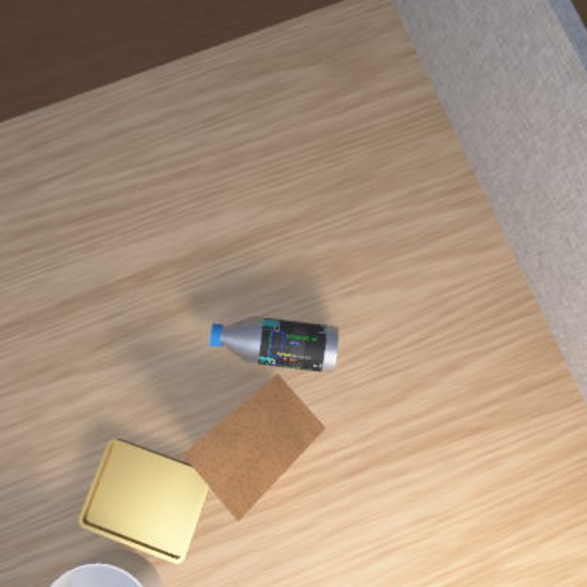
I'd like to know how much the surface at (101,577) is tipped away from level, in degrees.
0°.
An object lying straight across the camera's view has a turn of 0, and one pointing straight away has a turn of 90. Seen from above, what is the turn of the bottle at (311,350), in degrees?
6°.
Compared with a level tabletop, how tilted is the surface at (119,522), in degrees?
1°.
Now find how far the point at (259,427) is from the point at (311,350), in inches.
5 inches.
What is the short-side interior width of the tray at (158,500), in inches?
4 inches.
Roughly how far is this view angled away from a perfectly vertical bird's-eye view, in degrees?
11°.
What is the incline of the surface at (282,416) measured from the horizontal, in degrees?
40°.
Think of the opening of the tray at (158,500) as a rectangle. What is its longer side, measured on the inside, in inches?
5 inches.
